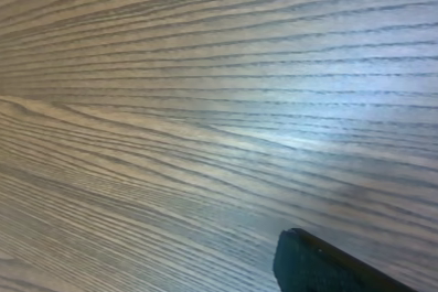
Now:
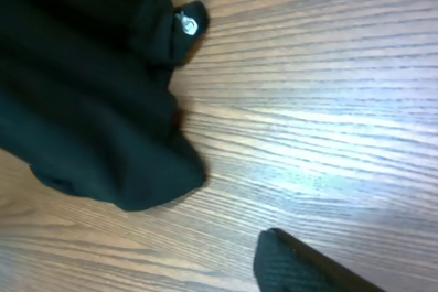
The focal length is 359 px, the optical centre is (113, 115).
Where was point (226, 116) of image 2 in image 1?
[186, 135]
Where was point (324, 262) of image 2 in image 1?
on the gripper
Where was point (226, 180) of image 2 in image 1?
[187, 222]
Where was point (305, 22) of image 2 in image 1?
[293, 2]
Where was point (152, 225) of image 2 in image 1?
[99, 270]
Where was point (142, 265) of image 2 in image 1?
out of view
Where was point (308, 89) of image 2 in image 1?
[296, 103]
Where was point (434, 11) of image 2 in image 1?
out of view
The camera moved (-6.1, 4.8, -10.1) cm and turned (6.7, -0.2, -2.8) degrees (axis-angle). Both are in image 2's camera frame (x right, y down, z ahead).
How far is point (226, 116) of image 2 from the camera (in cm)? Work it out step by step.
Same point in image 1: (186, 135)
Lens distortion: small
Without the rotation = (186, 135) rotated by (-6.7, 0.2, 2.8) degrees = (186, 181)
Shift in y = 181 - 116 = 65 px
Pixels from centre = 181 - 115 = 66 px
Depth = (focal length * move down - pixels from centre * move ahead) / shift = (359 * 4.8 - 66 * (-10.1)) / 65 = (1723.2 - (-666.6)) / 65 = 2389.8 / 65 = 36.8 cm
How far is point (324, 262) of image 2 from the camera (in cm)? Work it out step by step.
Same point in image 1: it moves with the camera, so can't triangulate
Depth ≈ 7.1 cm
